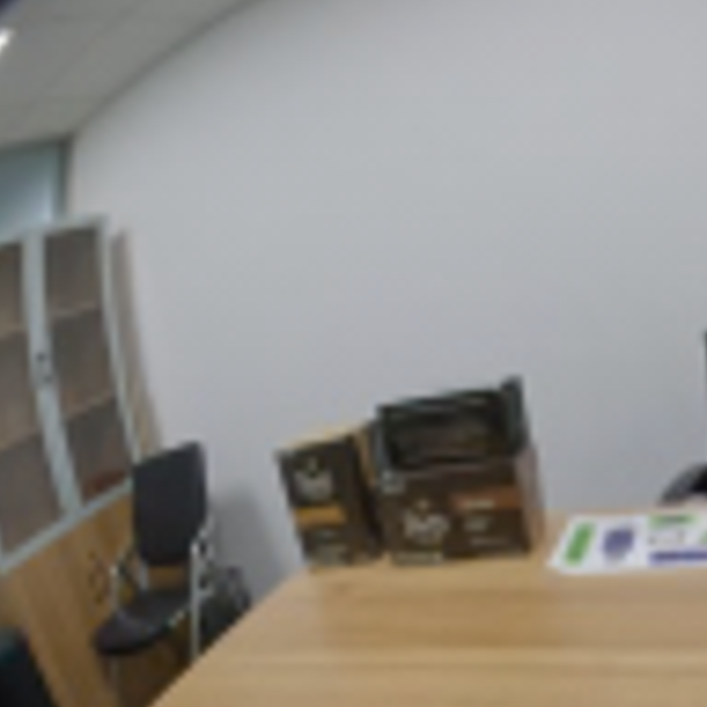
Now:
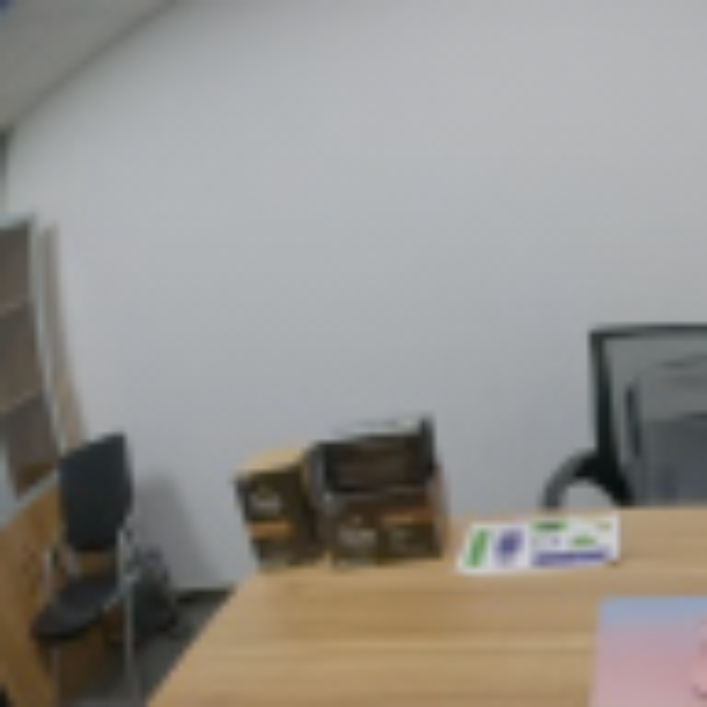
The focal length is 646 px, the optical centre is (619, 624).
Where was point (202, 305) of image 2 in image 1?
[284, 311]
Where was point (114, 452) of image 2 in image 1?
[188, 461]
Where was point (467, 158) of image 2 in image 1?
[563, 154]
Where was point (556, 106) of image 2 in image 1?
[653, 100]
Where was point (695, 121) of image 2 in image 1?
out of view
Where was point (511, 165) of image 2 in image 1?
[611, 161]
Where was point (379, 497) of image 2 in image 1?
[451, 474]
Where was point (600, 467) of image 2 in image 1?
out of view
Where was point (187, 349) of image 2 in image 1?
[269, 357]
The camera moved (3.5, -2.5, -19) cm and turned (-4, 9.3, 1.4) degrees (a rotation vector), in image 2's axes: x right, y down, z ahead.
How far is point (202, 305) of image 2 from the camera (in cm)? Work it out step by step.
Match in image 1: (284, 311)
Lens distortion: too large to triangulate
Estimated depth: about 161.9 cm
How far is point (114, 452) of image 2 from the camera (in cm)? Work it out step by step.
Match in image 1: (188, 461)
Lens distortion: too large to triangulate
Estimated depth: about 161.2 cm
